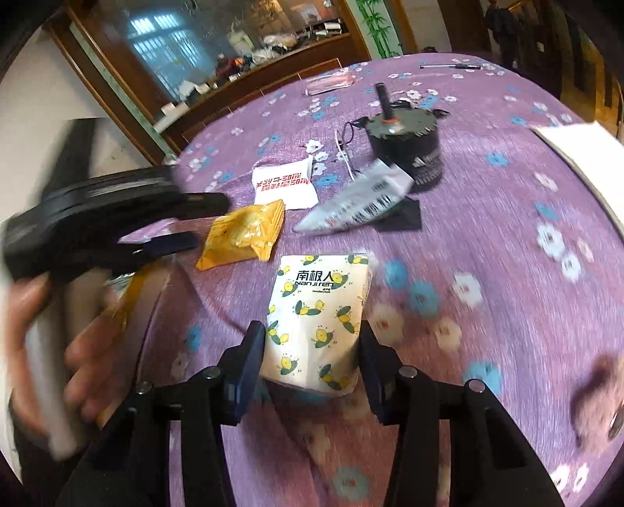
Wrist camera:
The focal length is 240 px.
Estimate the camera's range to the tissue pack near (318, 320).

roughly 11.2 centimetres

Distance of point (239, 168) from the lens?

roughly 32.4 centimetres

For point (427, 370) and point (248, 224), which is farther from the camera?

point (248, 224)

Checking: how far is point (161, 362) from my camera right now?

roughly 18.1 centimetres

From where this photo was taken, how far away is point (194, 83)?

roughly 89.8 centimetres

I need to know which is nearer the camera, point (330, 346) or point (223, 98).

point (330, 346)

